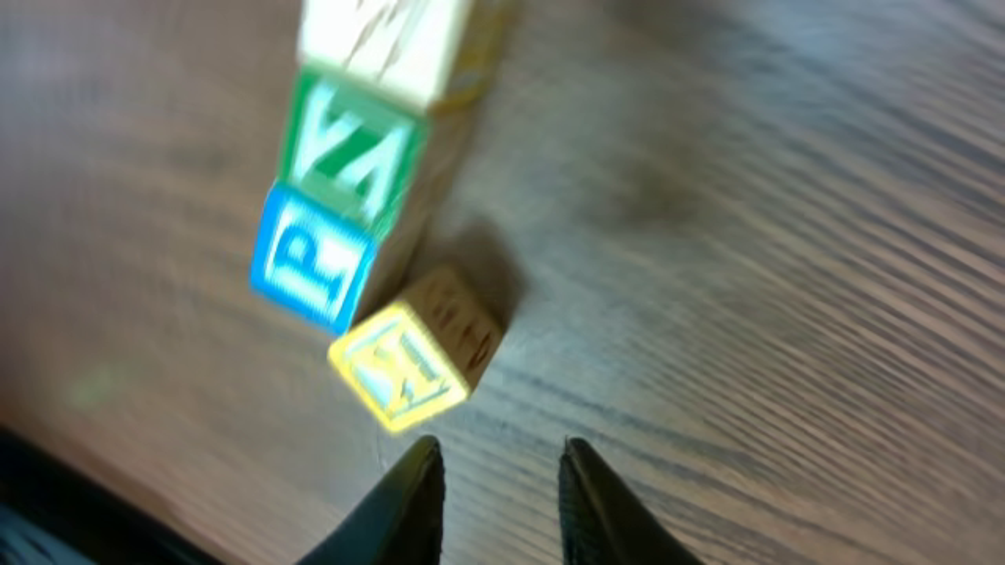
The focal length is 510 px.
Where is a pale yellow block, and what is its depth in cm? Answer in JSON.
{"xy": [413, 355], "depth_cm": 12.4}
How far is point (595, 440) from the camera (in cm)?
15.7
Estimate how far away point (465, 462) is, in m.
0.176
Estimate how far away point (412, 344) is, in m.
0.123
